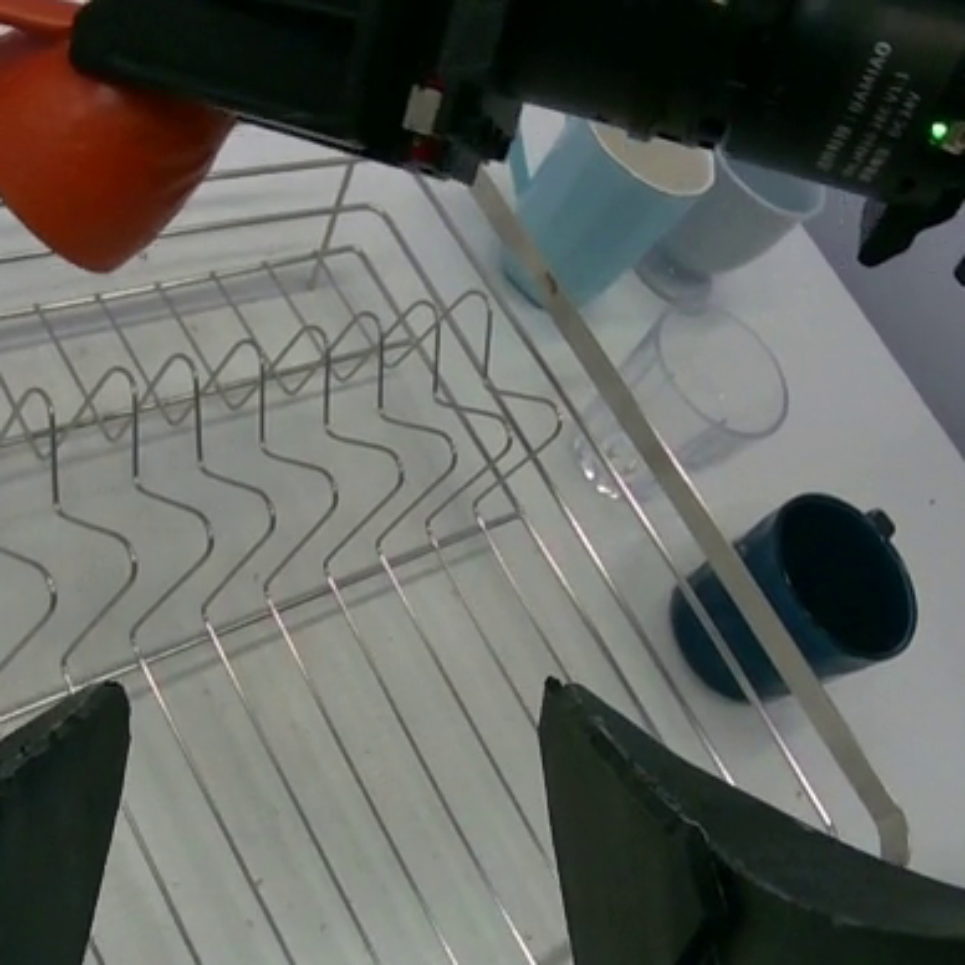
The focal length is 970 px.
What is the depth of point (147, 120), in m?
0.242
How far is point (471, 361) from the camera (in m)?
0.515
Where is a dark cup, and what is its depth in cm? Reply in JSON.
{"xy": [824, 560], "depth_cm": 51.9}
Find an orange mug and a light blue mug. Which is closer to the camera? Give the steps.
Orange mug: at (95, 162), depth ~ 24.4 cm
Light blue mug: at (603, 200), depth ~ 51.5 cm
Compare the depths: 24.4 < 51.5
Closer: orange mug
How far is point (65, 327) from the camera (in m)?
0.453
